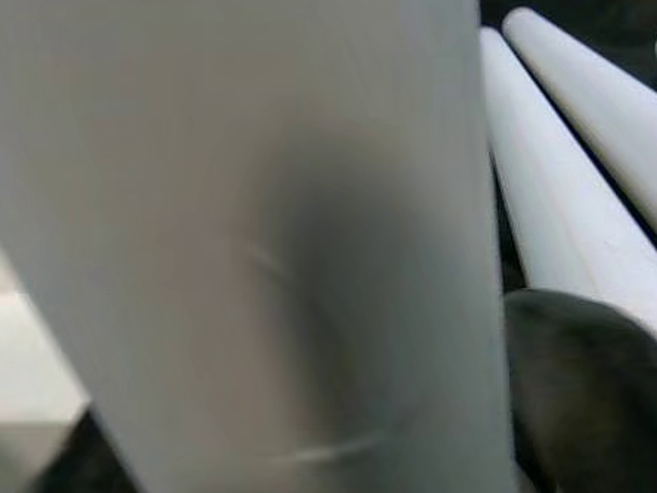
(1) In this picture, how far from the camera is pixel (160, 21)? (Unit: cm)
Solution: 5.5 cm
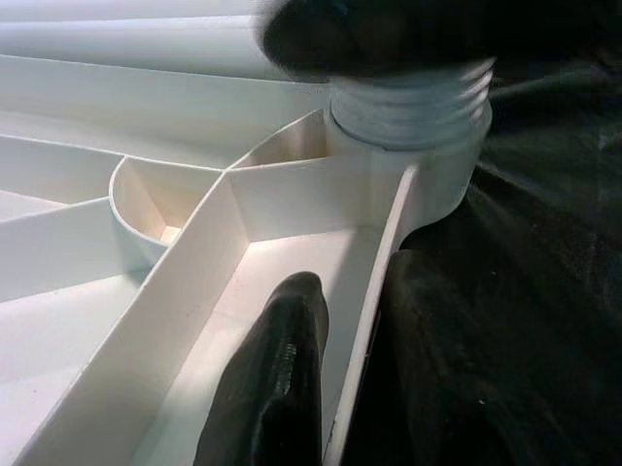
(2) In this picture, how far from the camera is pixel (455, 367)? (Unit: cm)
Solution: 6.0 cm
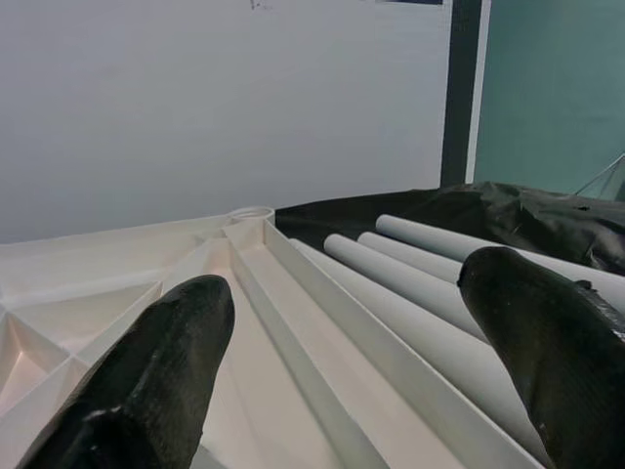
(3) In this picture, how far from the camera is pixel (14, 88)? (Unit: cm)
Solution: 48.1 cm
